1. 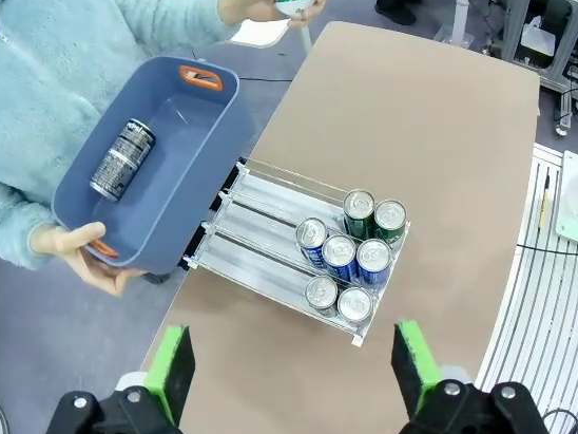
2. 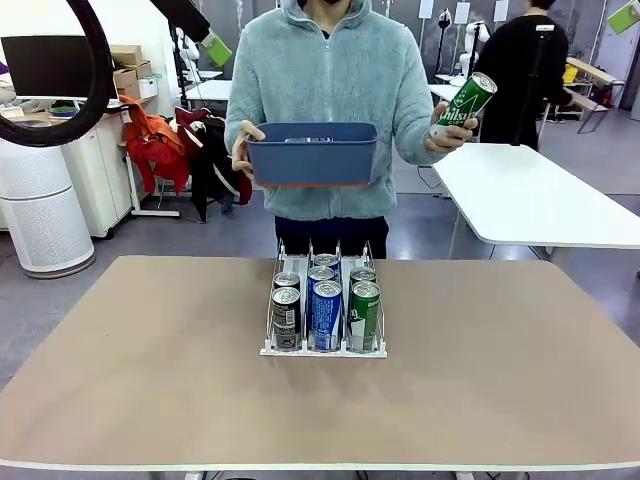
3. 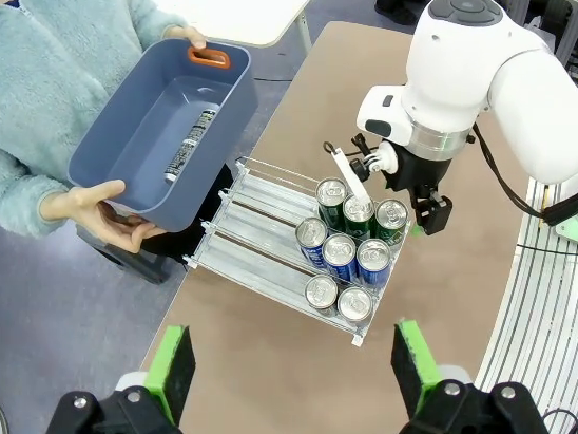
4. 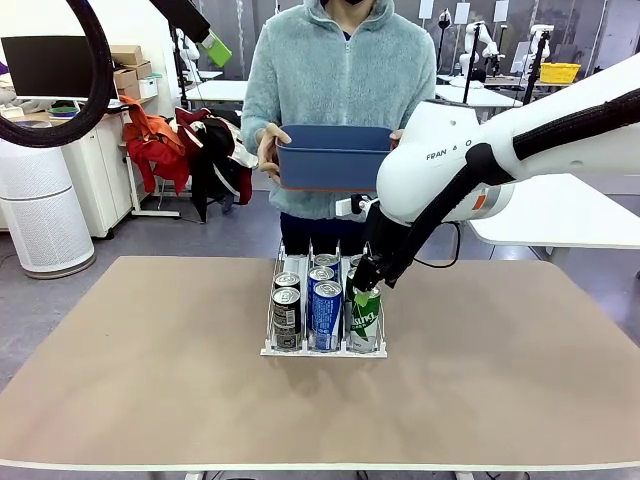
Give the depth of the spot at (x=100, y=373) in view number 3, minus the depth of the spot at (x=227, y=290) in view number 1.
887 millimetres
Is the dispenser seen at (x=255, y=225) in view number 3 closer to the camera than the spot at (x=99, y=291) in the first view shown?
yes
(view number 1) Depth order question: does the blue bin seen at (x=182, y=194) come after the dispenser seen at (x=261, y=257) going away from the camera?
no
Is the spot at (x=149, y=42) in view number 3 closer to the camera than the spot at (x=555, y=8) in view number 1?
yes
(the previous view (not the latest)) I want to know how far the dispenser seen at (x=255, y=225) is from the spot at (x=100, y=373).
1435 millimetres
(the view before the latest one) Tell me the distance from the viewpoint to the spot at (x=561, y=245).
743 millimetres
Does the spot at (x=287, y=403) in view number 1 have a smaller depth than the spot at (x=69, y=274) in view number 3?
yes
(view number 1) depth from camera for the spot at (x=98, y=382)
1601 millimetres
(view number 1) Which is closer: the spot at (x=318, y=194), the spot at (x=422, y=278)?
the spot at (x=422, y=278)
